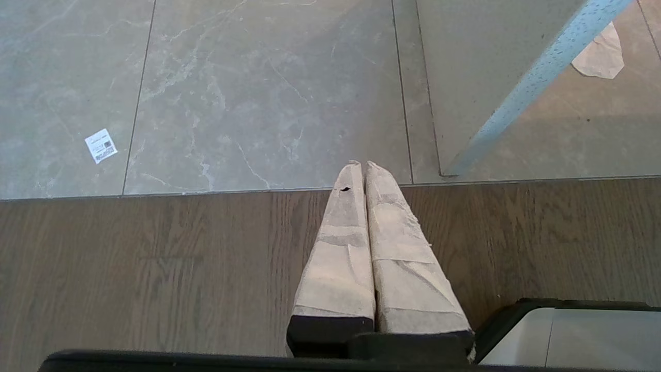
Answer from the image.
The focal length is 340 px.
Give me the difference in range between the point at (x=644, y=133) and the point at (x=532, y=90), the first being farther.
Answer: Relative to the point at (x=532, y=90), the point at (x=644, y=133) is further back by 12.9 in.
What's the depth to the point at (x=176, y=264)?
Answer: The distance between the lens and the point at (x=176, y=264) is 26.3 in.
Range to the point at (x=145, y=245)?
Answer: Judging by eye, the point at (x=145, y=245) is 26.9 in from the camera.
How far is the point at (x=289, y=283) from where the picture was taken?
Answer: In camera coordinates, the point at (x=289, y=283) has a depth of 25.8 in.
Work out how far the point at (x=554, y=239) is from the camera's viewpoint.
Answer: Looking through the camera, the point at (x=554, y=239) is about 26.6 in away.
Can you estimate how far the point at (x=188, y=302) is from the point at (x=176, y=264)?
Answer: In the real scene, the point at (x=176, y=264) and the point at (x=188, y=302) are separated by 3.2 in, point to point.
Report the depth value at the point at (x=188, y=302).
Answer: The camera is separated from the point at (x=188, y=302) by 25.4 in.
